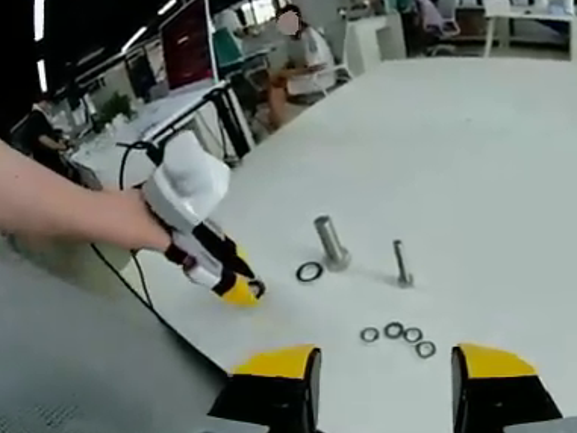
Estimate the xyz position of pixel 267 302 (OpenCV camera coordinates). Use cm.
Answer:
(-2.9, 10.3, 38.1)

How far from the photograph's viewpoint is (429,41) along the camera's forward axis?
3.677 meters

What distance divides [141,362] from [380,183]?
17.43 inches

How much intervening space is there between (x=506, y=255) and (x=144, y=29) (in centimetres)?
622.6

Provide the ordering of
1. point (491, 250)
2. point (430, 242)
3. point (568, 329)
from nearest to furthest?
point (568, 329) → point (491, 250) → point (430, 242)

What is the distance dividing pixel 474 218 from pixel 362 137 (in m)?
0.346

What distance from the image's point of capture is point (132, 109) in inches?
113.97

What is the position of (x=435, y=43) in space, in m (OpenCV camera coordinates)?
(1.950, -2.504, 3.729)

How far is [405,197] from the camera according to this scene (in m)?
0.434

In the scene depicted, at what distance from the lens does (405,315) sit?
290 mm

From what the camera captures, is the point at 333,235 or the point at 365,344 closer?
the point at 365,344

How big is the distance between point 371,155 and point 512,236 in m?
0.318

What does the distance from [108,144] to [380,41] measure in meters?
3.481

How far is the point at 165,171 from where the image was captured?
0.276m

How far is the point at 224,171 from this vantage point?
31.1 centimetres

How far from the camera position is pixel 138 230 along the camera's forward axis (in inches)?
11.29

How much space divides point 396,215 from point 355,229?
5.8cm

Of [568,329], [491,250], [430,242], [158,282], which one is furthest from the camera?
[158,282]

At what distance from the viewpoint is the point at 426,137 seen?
0.553 metres

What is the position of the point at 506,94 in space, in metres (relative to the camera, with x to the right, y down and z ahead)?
(0.505, -0.299, 0.596)

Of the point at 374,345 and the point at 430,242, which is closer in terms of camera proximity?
the point at 374,345

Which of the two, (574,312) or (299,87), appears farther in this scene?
(299,87)

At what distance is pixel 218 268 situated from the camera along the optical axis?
13.47 inches
